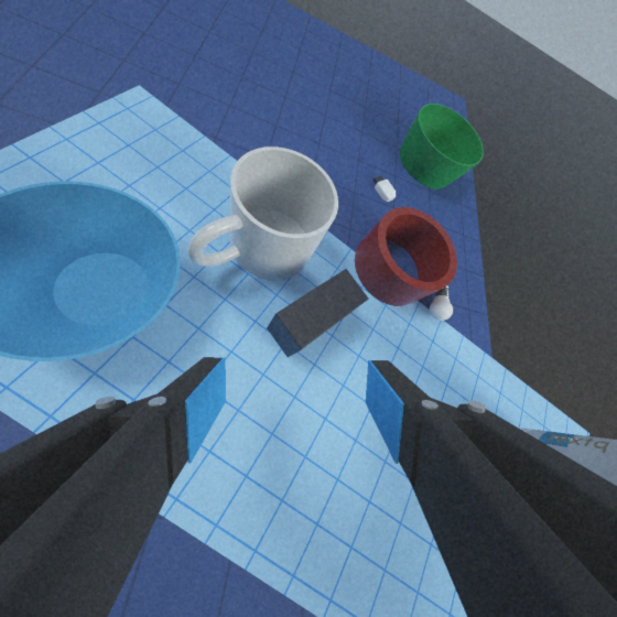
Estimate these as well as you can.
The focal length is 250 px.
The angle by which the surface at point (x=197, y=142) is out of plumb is 90 deg.
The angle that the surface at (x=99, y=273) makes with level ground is 0 deg.
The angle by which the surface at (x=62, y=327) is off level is 51 deg.
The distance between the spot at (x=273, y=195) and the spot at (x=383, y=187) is 0.155 m.
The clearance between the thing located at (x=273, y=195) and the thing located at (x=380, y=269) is 0.052 m.
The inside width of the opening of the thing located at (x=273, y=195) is 0.075 m.
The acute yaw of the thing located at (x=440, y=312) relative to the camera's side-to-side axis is 75 deg.
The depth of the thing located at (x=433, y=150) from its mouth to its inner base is 0.047 m.
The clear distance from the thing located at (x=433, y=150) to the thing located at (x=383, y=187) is 0.053 m.
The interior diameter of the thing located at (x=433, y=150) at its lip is 0.101 m.
